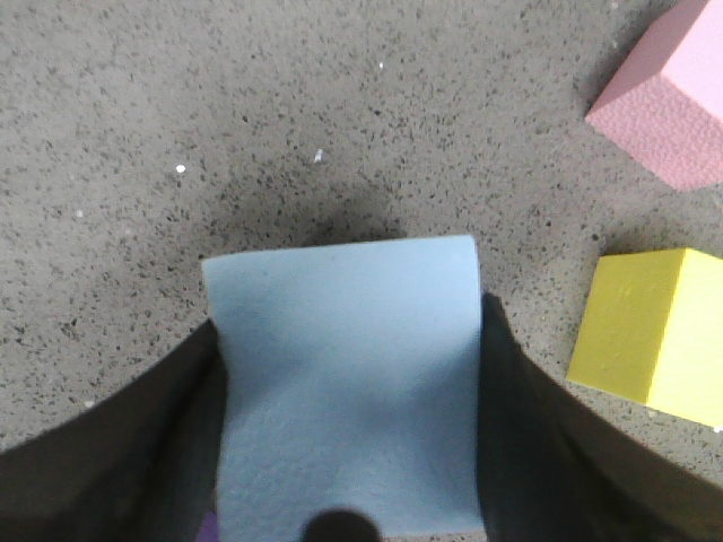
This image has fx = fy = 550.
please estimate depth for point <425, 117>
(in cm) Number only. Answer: 26.2
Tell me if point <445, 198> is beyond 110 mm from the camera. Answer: yes
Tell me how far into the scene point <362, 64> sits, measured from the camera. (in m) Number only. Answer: 0.261
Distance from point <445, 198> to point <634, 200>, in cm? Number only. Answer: 9.2
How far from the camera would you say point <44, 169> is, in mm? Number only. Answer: 242
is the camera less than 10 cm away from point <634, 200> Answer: no
